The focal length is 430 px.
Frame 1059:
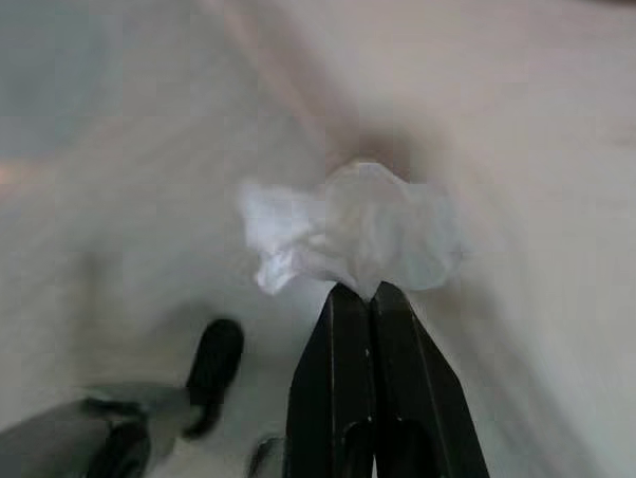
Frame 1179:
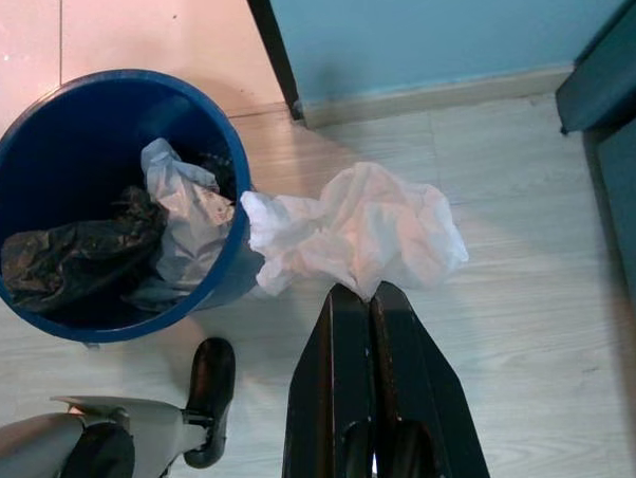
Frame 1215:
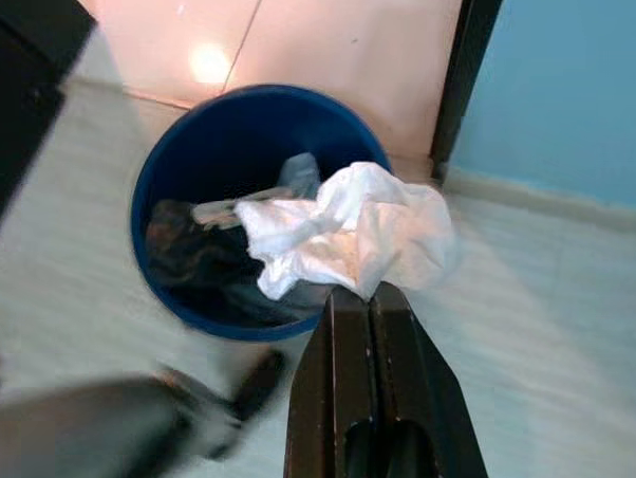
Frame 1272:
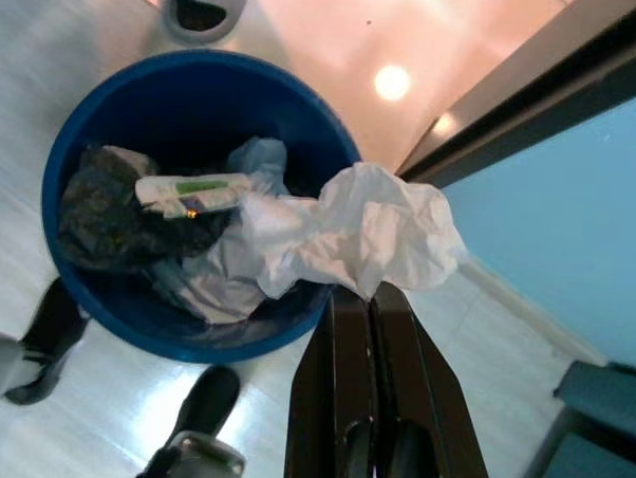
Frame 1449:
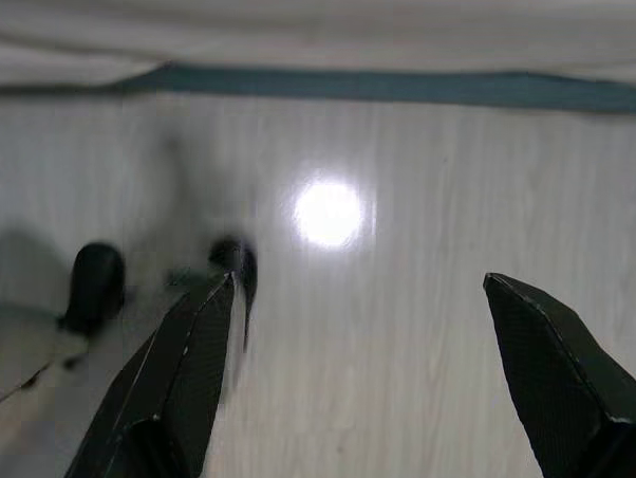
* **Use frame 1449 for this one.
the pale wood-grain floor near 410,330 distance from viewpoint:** 64.7cm
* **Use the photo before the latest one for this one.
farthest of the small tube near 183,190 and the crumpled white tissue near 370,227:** the small tube
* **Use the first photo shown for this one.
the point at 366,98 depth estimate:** 20.2cm
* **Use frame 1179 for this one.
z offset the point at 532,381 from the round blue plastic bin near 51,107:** 13.7cm
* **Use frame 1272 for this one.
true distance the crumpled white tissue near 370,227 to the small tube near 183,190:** 35.1cm
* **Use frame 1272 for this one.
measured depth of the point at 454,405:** 7.1cm
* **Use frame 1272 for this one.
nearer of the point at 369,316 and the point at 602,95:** the point at 369,316
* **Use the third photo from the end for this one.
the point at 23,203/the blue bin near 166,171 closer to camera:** the blue bin near 166,171
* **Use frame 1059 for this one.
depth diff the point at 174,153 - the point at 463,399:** 68.9cm
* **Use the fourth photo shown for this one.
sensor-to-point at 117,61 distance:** 64.0cm
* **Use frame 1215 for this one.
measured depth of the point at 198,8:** 96.7cm
